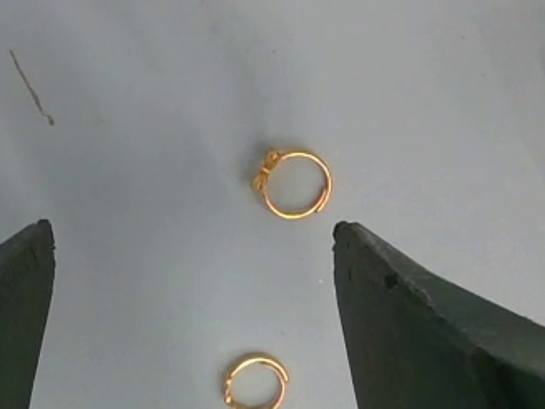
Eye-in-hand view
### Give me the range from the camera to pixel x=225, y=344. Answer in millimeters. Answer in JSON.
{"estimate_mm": 210}

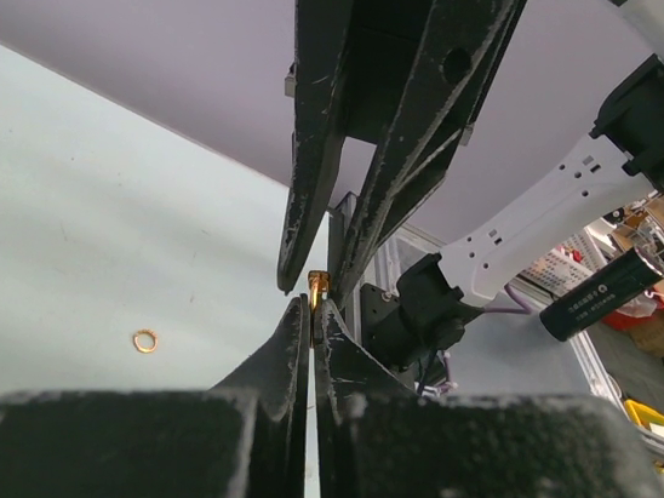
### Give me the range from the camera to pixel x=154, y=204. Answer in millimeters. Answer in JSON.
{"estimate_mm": 550}

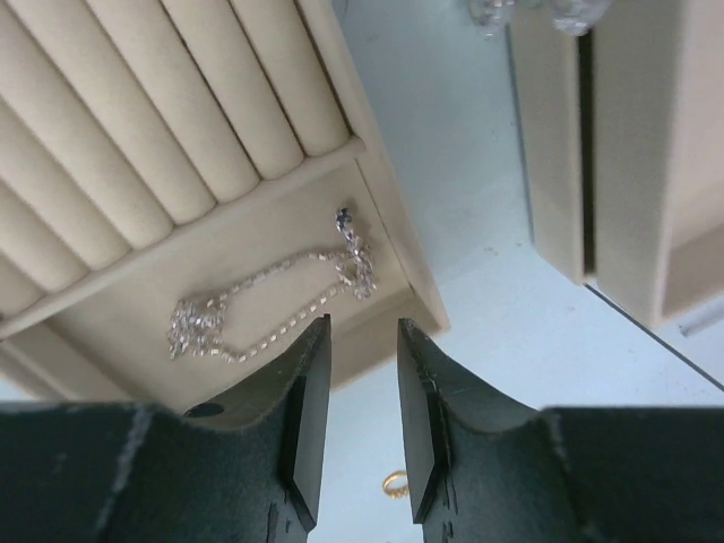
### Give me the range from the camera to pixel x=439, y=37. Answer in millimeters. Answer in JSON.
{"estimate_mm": 147}

